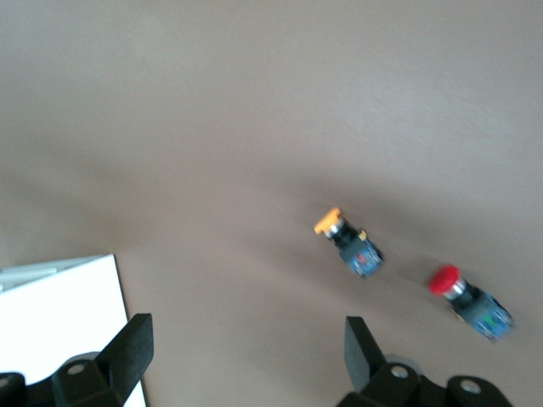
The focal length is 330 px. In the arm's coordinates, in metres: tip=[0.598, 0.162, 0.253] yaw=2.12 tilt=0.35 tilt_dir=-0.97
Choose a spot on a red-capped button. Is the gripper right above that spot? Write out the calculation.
Red-capped button: pixel (447, 275)
Where the gripper would land: (330, 231)
Error right in the image: about 0.125 m
Error up in the image: about -0.043 m
Image right, in the arm's axes = (cos(yaw), sin(yaw)) = (cos(2.12), sin(2.12)) = (-0.522, 0.853)
Image up, in the arm's axes = (-sin(yaw), cos(yaw)) = (-0.853, -0.522)
Move = error right * image right + error up * image up = 0.125 * (-0.522, 0.853) + (-0.043) * (-0.853, -0.522) = (-0.029, 0.129) m
New position = tip + move = (0.598, 0.162) + (-0.029, 0.129) = (0.569, 0.291) m
Length of the move = sqrt((-0.029)^2 + 0.129^2) = 0.132 m
Lined up (within 0.02 m)? 0.132 >= 0.02, so no
